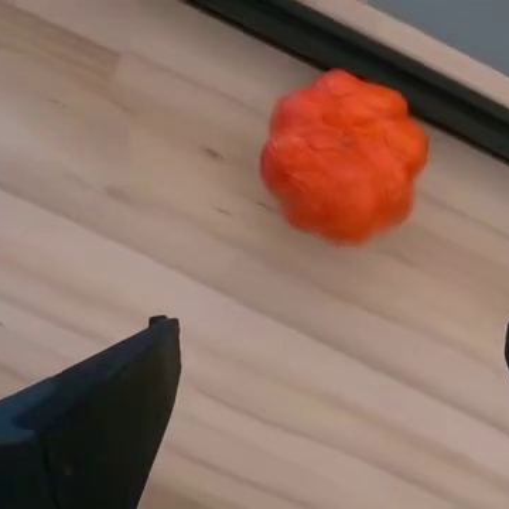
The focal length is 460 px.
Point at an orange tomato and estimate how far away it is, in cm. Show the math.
Position in the image: (344, 156)
Edge pixels: (319, 233), (366, 82)
Span in pixels = √((366 - 319)² + (233 - 82)²) = 158 px
True span ≈ 7.0 cm
Depth = focal length × true span / span in pixels = 460 × 7.0 / 158 = 20.4 cm
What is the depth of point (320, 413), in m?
0.261
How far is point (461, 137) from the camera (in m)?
0.250
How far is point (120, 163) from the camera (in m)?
0.249
